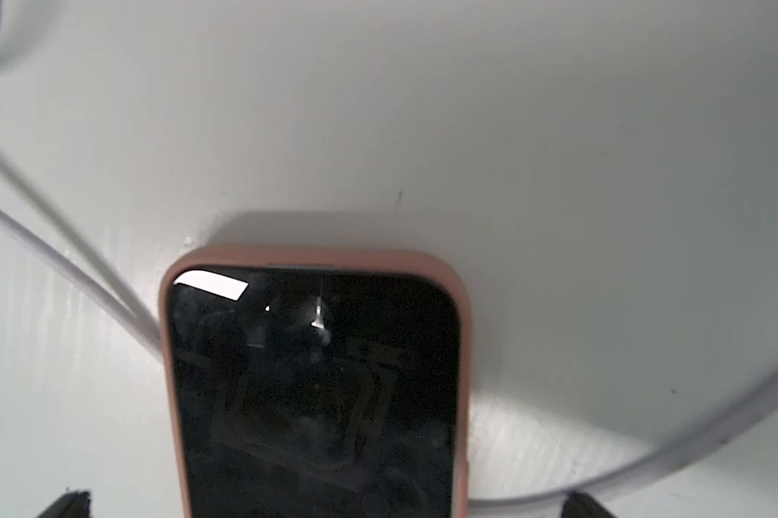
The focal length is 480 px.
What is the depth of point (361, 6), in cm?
10.5
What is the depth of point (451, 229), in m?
0.112
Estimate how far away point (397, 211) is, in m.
0.114
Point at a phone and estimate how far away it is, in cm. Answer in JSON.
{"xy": [316, 347], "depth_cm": 11.3}
